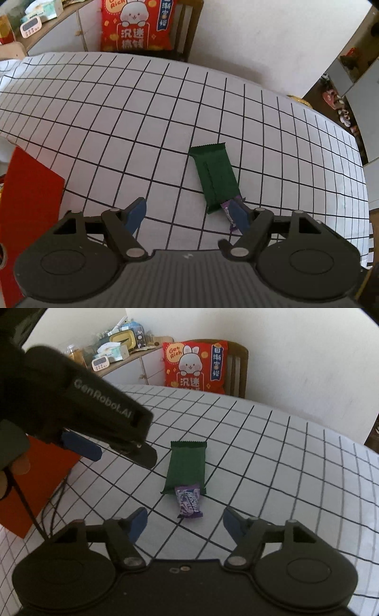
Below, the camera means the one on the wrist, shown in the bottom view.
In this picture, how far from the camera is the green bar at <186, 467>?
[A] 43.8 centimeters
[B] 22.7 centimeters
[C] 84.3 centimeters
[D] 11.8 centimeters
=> B
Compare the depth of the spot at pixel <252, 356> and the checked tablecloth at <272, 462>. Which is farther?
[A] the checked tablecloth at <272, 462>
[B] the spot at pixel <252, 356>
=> B
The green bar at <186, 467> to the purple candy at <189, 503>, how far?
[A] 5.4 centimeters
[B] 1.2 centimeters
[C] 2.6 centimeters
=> A
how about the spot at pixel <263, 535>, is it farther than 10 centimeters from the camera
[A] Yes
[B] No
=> B
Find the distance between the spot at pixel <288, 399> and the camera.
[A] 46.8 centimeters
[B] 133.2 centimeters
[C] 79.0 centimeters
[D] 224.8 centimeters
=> C
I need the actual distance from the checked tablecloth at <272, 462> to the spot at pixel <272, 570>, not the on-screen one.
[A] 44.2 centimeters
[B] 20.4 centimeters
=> B
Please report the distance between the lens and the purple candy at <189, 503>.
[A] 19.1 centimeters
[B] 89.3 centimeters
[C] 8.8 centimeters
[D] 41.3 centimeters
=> A
